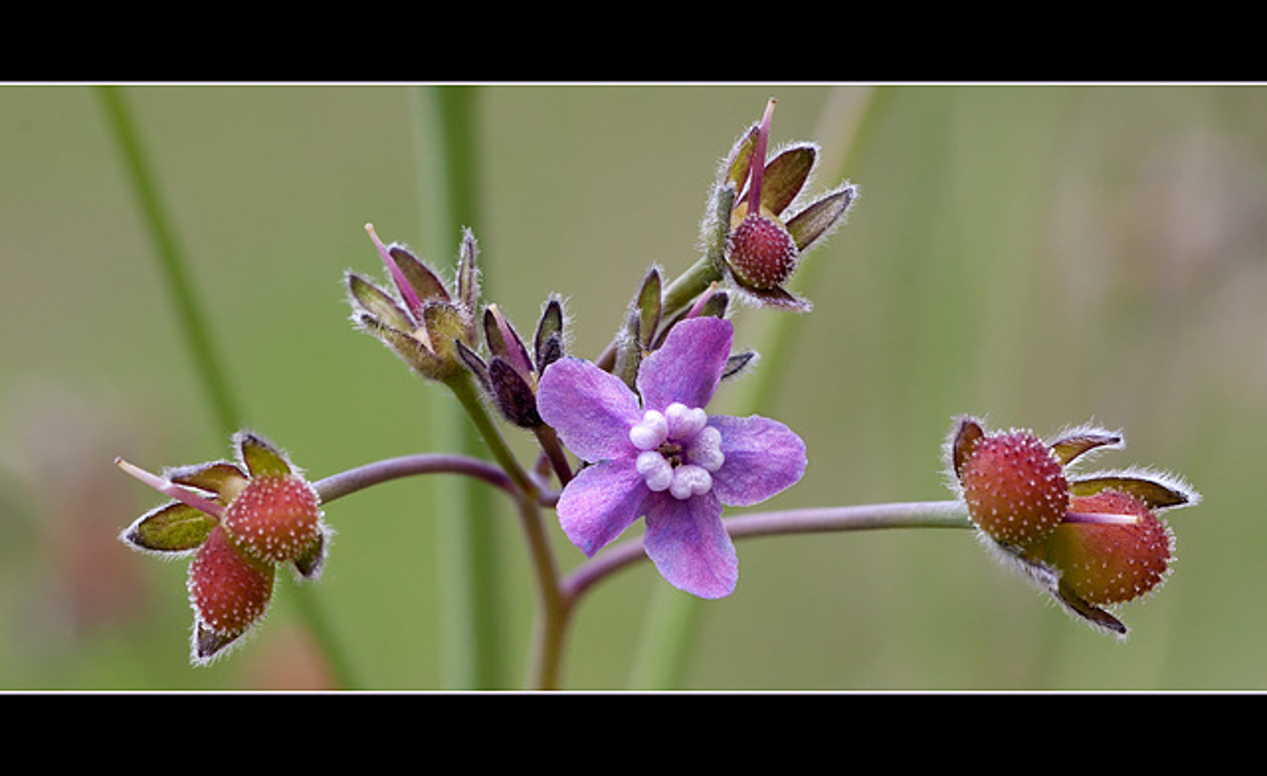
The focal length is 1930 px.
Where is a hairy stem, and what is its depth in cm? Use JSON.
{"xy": [784, 525], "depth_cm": 8.8}
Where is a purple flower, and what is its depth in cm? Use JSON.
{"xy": [666, 456], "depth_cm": 8.3}
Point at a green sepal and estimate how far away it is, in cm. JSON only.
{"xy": [1135, 489], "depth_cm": 8.6}
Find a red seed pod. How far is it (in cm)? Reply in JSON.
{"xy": [1109, 551], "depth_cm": 8.2}
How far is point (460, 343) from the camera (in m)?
0.082
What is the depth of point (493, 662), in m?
0.102
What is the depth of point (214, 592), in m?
0.080
